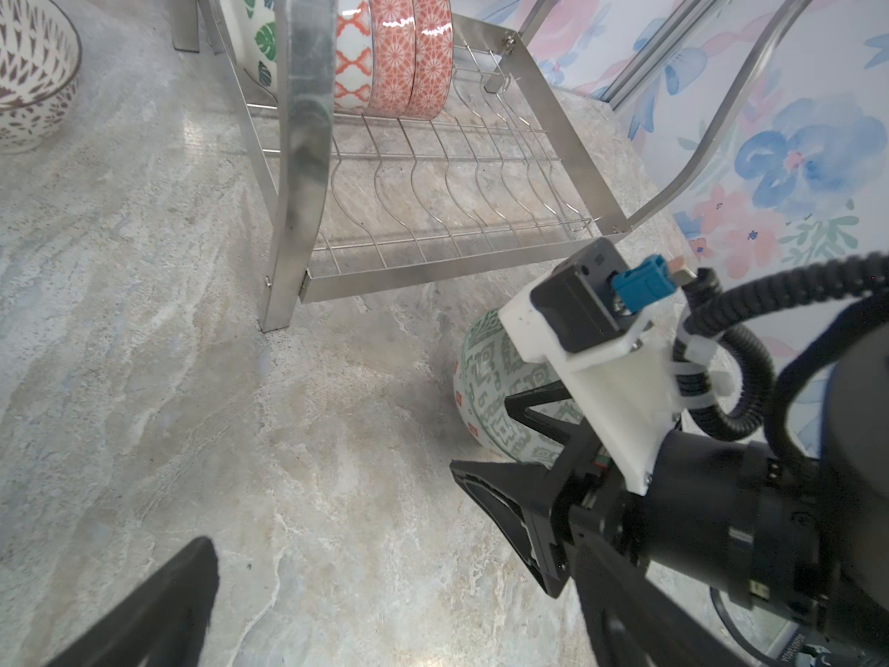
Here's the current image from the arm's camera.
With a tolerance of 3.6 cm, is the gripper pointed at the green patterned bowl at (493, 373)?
No.
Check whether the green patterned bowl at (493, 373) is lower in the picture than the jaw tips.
No.
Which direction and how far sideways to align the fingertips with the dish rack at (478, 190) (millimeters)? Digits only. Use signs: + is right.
95
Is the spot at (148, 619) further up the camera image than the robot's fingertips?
No.
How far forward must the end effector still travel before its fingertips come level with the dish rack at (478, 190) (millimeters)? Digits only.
396
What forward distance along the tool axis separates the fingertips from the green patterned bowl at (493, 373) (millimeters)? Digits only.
160
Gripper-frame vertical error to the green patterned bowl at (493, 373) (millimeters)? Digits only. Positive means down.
47
